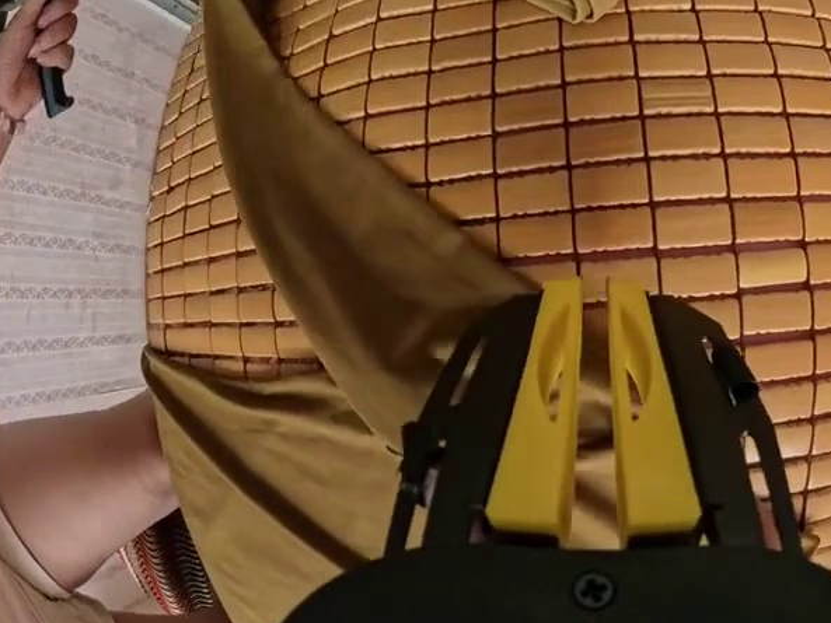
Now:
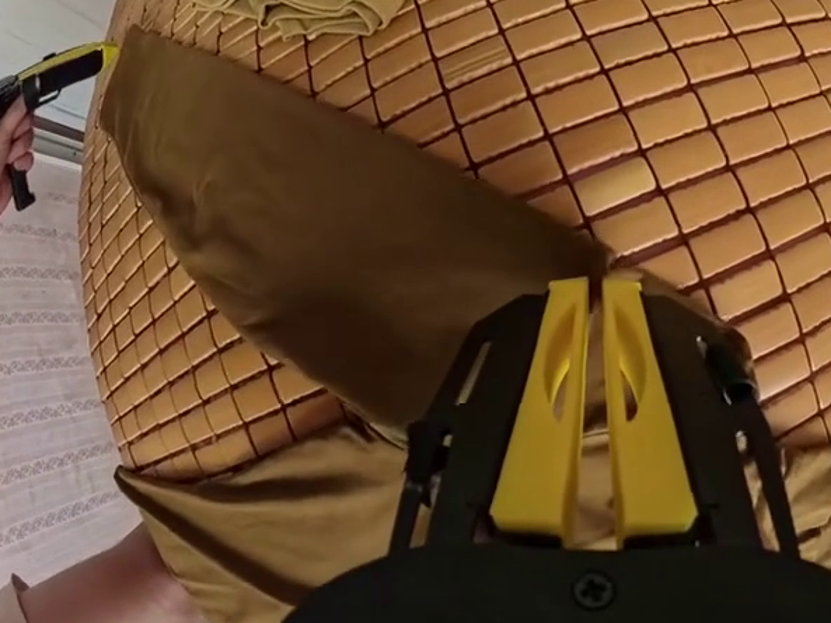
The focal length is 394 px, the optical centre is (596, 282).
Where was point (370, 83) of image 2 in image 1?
[563, 74]
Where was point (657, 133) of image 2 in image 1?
[821, 230]
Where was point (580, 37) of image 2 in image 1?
[780, 111]
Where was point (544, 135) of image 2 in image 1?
[725, 196]
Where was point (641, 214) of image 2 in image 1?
[786, 300]
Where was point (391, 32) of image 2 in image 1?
[597, 30]
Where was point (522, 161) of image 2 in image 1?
[696, 215]
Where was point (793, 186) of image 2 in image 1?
out of view
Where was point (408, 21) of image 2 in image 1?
[616, 25]
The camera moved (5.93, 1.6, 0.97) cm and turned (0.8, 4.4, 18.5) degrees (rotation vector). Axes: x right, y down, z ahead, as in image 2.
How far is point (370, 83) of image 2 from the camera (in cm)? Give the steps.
Match in image 1: (563, 74)
Lens distortion: too large to triangulate
Depth ≈ 18.5 cm
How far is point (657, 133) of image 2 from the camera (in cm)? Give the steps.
Match in image 1: (821, 230)
Lens distortion: too large to triangulate
Depth ≈ 18.6 cm
